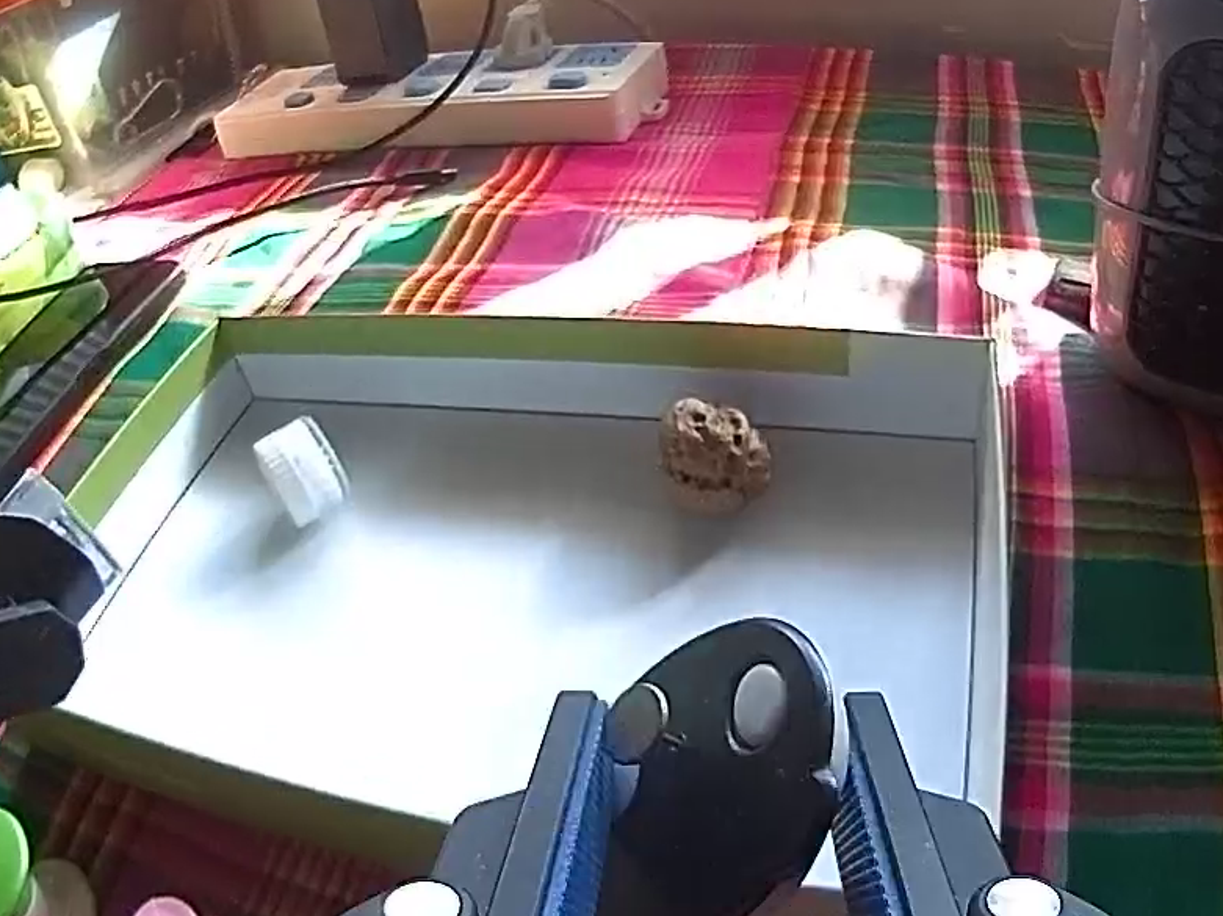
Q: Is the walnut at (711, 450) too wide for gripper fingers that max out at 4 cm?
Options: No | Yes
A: No
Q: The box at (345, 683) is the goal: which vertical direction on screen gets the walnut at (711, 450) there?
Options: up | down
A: down
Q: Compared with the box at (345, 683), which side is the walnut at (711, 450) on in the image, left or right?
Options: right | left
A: right
